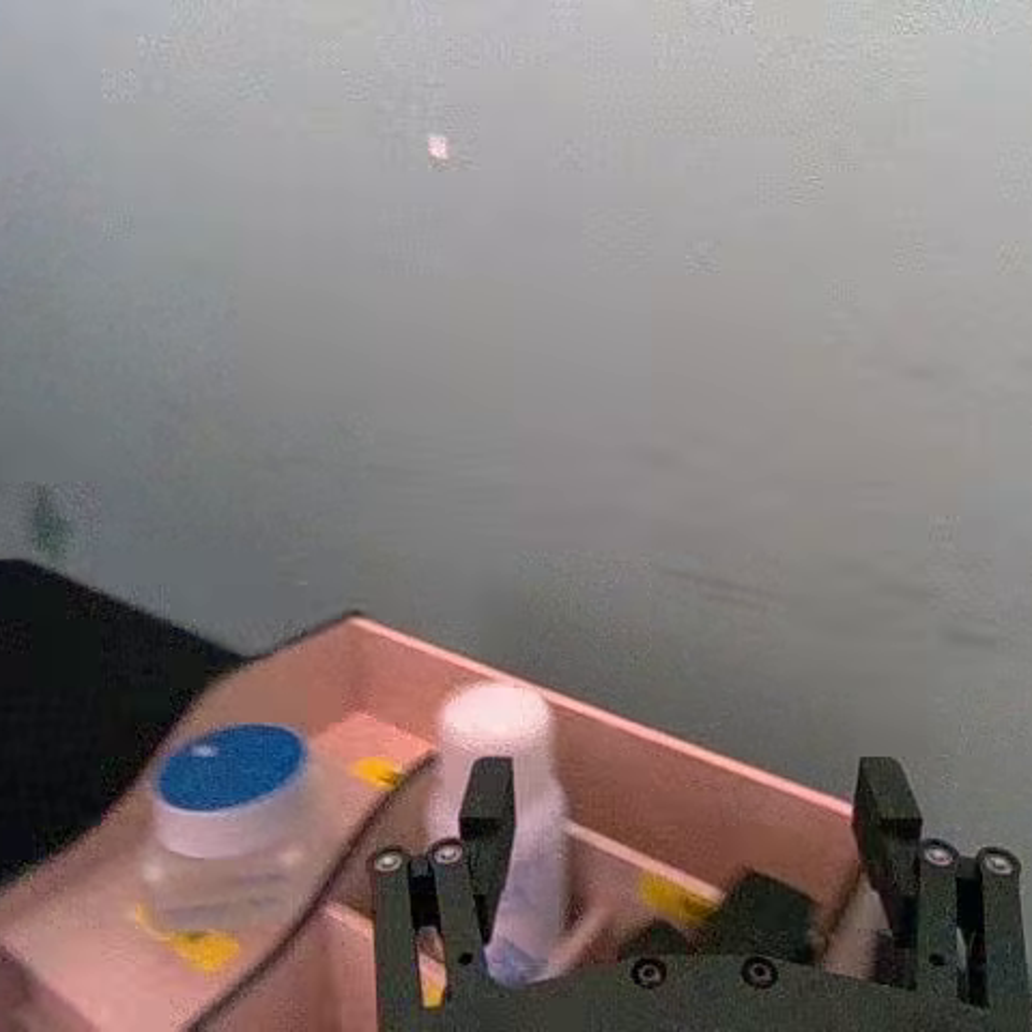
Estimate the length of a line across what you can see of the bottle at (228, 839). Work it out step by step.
Actual size: about 7.3 cm
Opposite edges: (228, 727), (228, 927)
Size in the image = 927 - 727 = 200 px
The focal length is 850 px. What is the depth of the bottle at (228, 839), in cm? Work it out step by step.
Distance from the camera = focal length * actual size / size in the image = 850 * 7.3 / 200 = 31.0 cm
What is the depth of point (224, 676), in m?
0.371
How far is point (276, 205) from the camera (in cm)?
49.4
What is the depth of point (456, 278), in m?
0.445
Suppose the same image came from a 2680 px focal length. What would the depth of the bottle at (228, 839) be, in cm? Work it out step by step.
Distance from the camera = focal length * actual size / size in the image = 2680 * 7.3 / 200 = 97.8 cm
